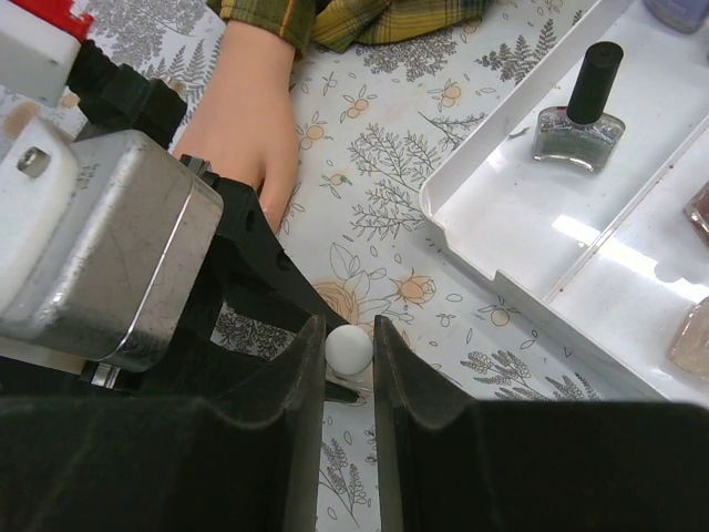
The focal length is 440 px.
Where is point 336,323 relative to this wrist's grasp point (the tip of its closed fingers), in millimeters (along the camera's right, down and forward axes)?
(-7, 5, 56)

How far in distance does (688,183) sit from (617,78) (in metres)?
0.07

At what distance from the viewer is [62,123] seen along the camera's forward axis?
0.37 metres

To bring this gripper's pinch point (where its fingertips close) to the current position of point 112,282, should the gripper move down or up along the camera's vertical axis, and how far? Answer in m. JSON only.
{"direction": "up", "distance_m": 0.017}

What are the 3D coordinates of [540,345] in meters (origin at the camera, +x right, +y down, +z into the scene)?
(0.093, 0.037, 0.217)

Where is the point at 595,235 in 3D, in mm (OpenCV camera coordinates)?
(125, -18, 225)

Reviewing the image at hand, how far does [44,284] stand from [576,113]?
221 millimetres

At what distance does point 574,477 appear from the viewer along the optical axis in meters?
0.03

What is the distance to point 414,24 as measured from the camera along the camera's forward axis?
287mm

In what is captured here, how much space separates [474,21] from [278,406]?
1.004ft

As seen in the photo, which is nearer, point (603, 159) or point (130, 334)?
point (130, 334)

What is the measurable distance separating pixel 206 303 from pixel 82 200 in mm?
108

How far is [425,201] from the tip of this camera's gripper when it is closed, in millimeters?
102

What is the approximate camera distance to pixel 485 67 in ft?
0.92

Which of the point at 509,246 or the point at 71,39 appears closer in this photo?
the point at 71,39

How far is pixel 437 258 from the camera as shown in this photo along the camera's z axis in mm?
245

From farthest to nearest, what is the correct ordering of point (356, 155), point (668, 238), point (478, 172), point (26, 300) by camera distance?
point (356, 155) > point (478, 172) > point (668, 238) > point (26, 300)

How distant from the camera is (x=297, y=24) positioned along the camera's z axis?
0.909ft

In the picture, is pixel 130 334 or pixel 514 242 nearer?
pixel 130 334

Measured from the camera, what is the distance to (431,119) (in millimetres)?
277

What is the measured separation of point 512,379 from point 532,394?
11mm

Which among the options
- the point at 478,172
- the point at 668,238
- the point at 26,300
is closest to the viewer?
the point at 26,300

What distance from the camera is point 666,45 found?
24.8cm

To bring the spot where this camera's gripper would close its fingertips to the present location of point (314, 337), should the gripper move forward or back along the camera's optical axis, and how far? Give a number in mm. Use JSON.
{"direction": "back", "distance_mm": 30}

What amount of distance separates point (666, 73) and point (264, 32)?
0.781 ft

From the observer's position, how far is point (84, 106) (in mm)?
88

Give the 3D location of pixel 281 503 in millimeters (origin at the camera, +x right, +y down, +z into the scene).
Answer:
(-10, 33, 62)
